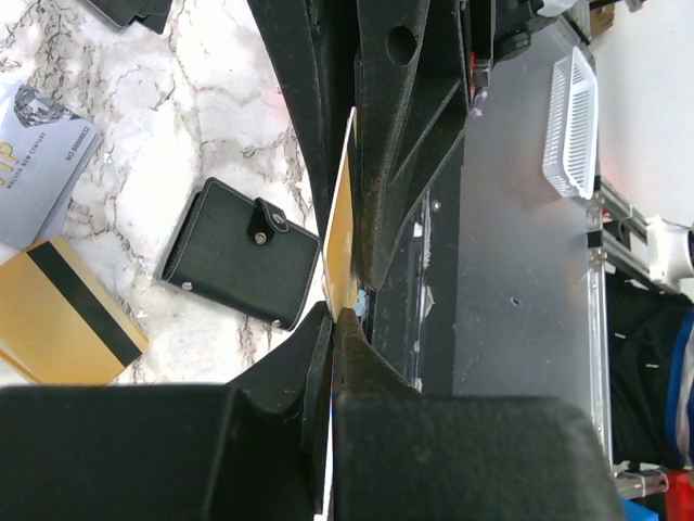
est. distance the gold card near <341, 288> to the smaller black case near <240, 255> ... 0.188 meters
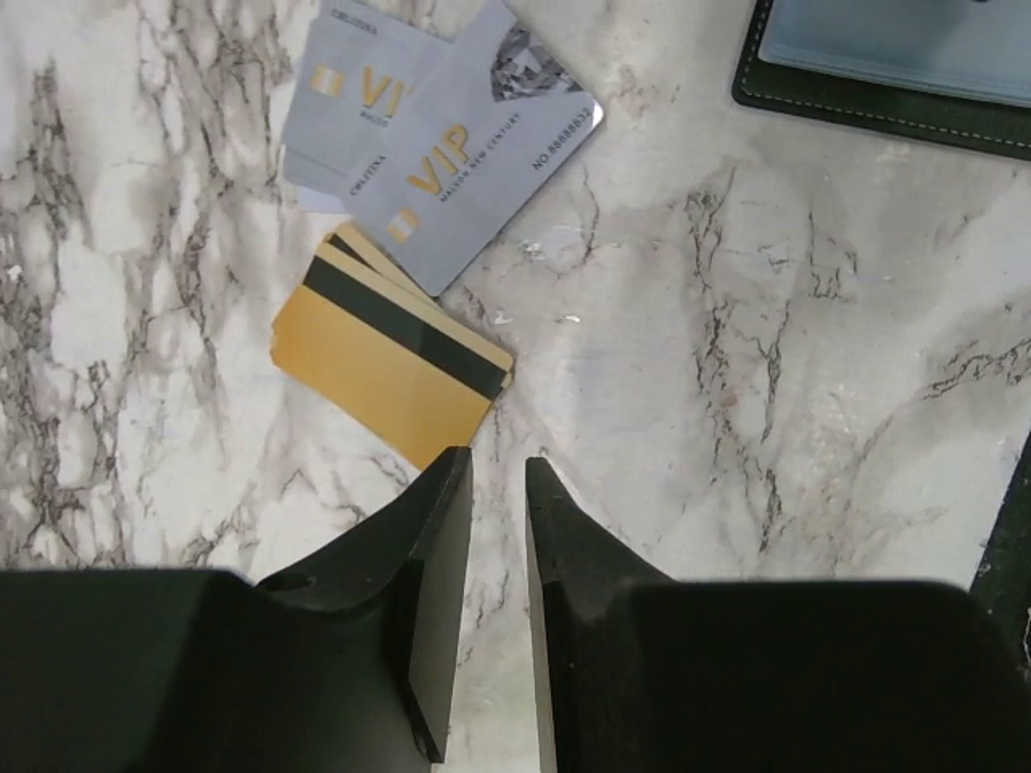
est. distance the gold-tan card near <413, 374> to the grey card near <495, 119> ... 0.094 meters
